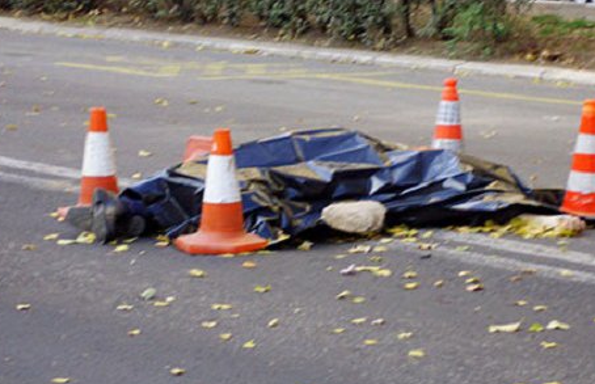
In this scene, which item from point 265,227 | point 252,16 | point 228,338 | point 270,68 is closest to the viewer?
point 228,338

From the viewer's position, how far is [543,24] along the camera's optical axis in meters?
18.1

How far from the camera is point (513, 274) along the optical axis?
23.8 ft

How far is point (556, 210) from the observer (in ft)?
27.4

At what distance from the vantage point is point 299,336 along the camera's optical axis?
20.7 ft

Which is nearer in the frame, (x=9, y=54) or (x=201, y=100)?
(x=201, y=100)

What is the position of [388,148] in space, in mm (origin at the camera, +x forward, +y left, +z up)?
(8656, -516, 245)

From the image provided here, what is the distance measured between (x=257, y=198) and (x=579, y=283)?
5.92 ft

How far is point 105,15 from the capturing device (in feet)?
66.7

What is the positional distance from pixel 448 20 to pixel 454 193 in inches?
352

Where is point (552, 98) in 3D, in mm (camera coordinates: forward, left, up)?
(13889, -2318, 846)

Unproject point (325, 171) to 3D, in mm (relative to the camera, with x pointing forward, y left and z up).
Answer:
(8242, -152, 113)

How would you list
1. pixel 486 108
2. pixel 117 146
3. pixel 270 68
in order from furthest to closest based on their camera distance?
pixel 270 68 > pixel 486 108 > pixel 117 146

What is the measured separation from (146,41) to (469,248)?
11198 millimetres

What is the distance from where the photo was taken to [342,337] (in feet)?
20.6

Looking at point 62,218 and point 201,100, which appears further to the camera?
point 201,100

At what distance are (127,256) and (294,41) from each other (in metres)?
10.7

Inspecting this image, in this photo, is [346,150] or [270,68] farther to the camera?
[270,68]

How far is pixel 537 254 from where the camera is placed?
25.0 ft

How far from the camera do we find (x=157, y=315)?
21.6ft

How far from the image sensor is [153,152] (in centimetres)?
1056

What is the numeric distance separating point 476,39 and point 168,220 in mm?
9279

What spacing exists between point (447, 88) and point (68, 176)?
2.43m
